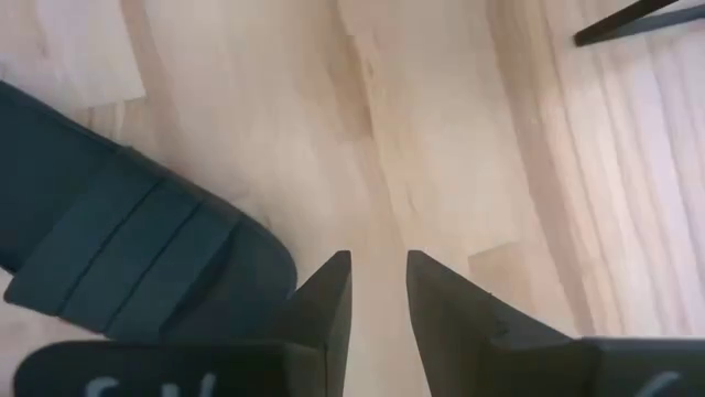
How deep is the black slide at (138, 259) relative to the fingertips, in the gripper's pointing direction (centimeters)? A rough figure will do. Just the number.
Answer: 6
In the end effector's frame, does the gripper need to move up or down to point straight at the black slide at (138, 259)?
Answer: down
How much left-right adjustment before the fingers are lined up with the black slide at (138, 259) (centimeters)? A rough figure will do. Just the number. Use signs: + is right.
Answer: -11
